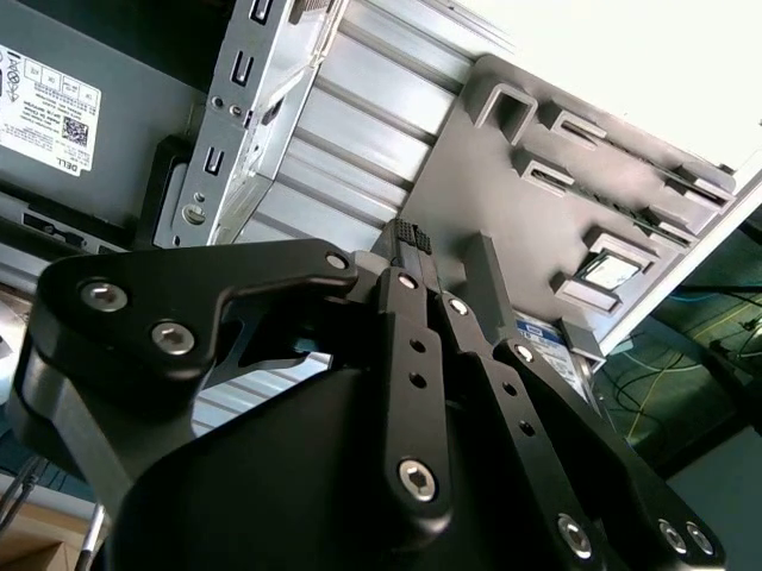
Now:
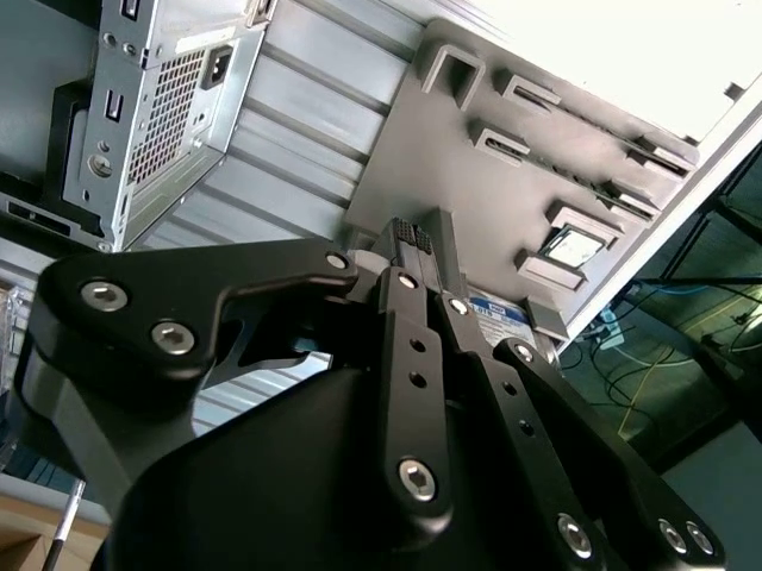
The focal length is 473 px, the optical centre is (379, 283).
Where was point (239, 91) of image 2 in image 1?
[291, 120]
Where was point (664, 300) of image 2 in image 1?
[673, 306]
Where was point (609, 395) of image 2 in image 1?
[617, 400]
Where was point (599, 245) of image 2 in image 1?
[635, 269]
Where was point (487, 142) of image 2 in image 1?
[533, 173]
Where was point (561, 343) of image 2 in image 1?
[596, 363]
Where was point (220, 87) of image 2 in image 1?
[275, 118]
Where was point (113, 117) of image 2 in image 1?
[212, 170]
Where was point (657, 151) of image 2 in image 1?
[698, 182]
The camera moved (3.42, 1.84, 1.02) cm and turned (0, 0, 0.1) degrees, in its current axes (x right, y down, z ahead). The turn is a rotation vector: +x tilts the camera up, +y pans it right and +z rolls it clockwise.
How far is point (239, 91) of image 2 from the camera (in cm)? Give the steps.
Same point in image 1: (291, 120)
Lens distortion: small
Corrected for the turn = (291, 120) rotated by (0, 0, -0.1) degrees = (291, 120)
Parallax in x = 291 − 239 = 52 px
Pixels from centre = 291 − 379 = -88 px
Depth = (focal length × move right − pixels from centre × move ahead) ÷ parallax = (473 × 3.42 − (-88) × 1.02) ÷ 52 = (1617.66 − (-89.76)) ÷ 52 = 1707.42 ÷ 52 = 32.8 cm
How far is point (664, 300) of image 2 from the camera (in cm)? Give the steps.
Same point in image 1: (673, 306)
Lens distortion: small
Corrected for the turn = (673, 306) rotated by (0, 0, -0.1) degrees = (673, 305)
Parallax in x = 673 − 664 = 9 px, too small to triangulate
Estimated depth ≈ 135.6 cm
